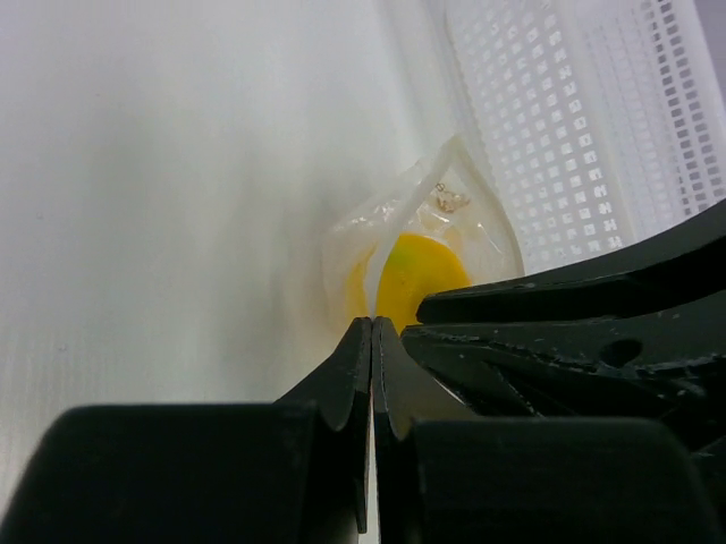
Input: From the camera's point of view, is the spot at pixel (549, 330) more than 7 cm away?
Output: yes
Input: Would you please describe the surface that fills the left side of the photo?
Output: It is a plain, smooth, pale whitish surface.
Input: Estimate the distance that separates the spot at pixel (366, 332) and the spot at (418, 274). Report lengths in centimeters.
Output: 6.8 cm
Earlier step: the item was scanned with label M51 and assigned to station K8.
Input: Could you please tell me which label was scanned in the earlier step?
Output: The label scanned in the earlier step was M51.
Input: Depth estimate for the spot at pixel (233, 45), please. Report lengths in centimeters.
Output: 22.9 cm
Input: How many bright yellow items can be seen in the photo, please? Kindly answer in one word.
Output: One
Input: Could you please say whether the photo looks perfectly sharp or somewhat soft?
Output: The photo looks somewhat soft, with little fine detail.
